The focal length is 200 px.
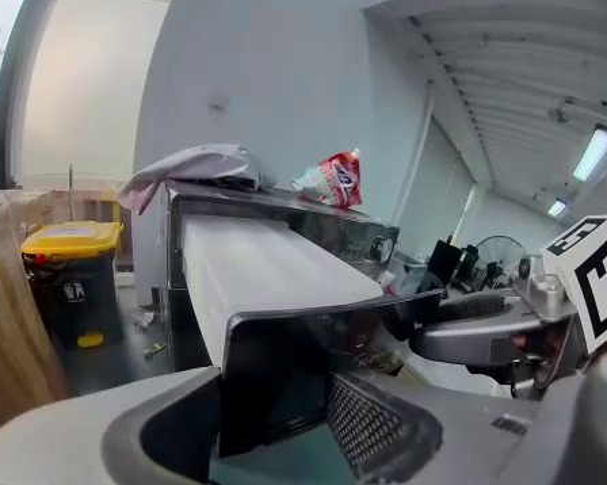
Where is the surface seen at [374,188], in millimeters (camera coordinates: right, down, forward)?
(655, -495, 1862)

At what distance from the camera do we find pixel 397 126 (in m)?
1.778

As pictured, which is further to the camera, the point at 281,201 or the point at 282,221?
the point at 281,201

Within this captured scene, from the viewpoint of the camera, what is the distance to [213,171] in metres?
0.382

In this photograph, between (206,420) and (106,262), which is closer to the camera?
(206,420)

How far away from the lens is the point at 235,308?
4.62 inches

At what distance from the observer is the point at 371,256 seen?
52.2 centimetres

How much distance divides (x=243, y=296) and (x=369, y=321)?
83 millimetres

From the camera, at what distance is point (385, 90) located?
1528 mm

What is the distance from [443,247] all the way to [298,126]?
2599mm

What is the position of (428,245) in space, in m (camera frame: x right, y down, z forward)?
(2.209, 0.020, 3.408)

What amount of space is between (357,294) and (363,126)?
1725 millimetres

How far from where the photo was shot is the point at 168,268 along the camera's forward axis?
245 mm

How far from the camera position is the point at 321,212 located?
370mm

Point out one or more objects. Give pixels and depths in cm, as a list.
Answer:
- detergent drawer [260,270]: 16.0 cm

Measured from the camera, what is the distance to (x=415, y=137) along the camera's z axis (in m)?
2.006

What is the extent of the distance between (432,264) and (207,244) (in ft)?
10.552

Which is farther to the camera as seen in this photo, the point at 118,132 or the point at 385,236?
the point at 118,132
